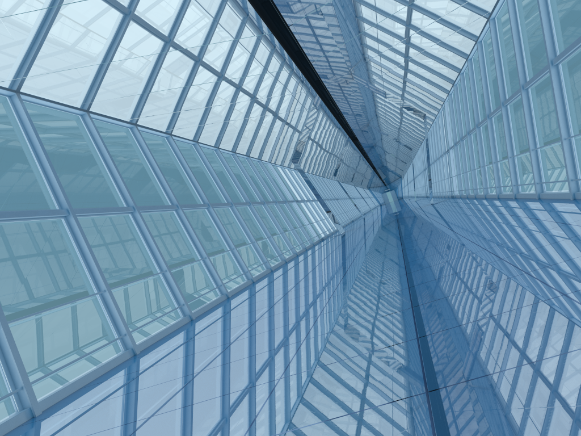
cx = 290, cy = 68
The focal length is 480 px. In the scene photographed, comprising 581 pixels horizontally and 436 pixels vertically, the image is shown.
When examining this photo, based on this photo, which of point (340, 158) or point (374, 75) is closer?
point (374, 75)

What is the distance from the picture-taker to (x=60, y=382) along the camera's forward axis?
36.5 m

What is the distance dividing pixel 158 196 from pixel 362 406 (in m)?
33.6

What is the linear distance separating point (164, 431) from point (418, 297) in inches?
97.3

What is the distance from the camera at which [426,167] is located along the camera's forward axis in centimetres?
4068

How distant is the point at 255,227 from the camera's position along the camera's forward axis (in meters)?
29.5

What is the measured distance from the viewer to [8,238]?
136 ft

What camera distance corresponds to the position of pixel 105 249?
35.9 metres

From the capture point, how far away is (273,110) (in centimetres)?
1221

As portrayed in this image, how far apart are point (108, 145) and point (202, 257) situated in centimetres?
3167

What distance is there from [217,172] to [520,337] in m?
31.5

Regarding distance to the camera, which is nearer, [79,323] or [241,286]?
[241,286]

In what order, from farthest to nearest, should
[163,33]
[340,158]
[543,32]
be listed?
1. [340,158]
2. [543,32]
3. [163,33]

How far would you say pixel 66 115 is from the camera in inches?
1706

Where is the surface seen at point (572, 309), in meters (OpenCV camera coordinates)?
(1.68, 1.43, 2.86)

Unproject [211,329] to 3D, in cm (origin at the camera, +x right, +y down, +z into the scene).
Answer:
(-110, 365, 672)

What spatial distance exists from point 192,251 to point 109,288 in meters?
24.5

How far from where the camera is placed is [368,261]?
868 centimetres

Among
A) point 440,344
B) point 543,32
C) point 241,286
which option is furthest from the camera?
point 241,286

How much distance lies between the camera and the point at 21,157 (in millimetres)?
43567

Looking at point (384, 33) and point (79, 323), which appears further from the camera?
point (79, 323)

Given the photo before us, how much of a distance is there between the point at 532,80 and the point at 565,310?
25.1ft

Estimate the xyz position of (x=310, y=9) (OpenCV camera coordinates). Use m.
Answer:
(0.28, -0.82, 6.69)
